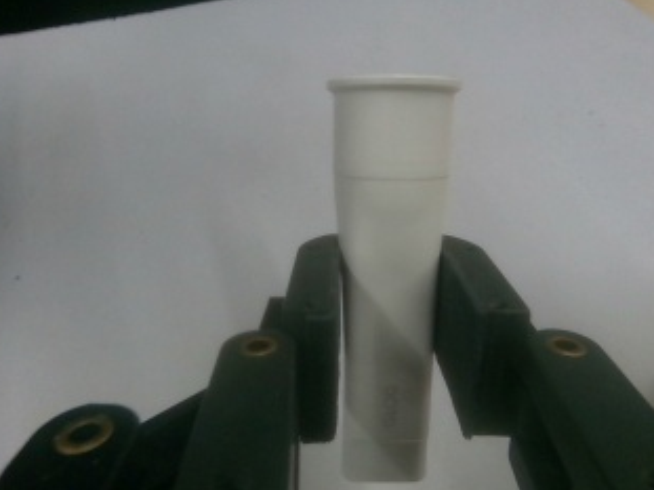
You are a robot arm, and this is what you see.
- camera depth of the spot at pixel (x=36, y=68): 0.306m.
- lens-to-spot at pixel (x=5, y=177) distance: 0.253m.
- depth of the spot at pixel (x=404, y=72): 0.296m.
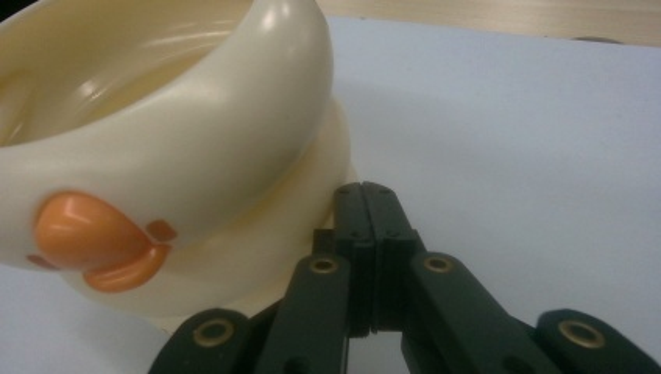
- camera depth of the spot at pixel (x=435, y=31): 0.233m.
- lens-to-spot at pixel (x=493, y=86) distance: 0.193m.
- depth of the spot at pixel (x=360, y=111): 0.199m.
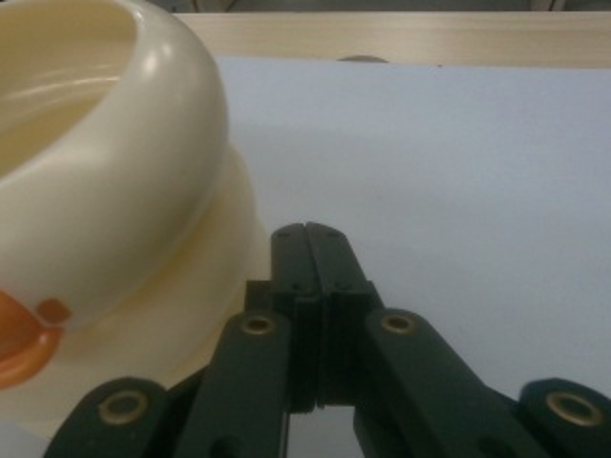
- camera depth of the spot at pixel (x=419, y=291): 0.157m.
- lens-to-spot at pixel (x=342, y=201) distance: 0.185m.
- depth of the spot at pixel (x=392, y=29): 0.304m.
